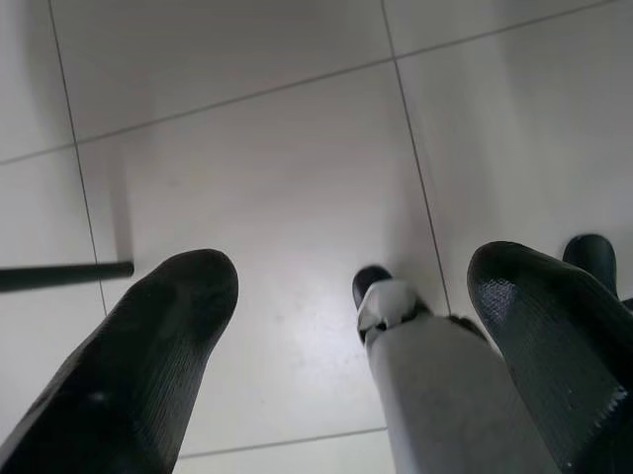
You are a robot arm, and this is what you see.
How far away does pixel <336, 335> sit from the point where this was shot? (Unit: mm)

632 millimeters

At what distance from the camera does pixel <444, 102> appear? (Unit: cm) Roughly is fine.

61 centimeters

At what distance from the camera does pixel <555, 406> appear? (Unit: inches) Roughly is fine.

3 inches

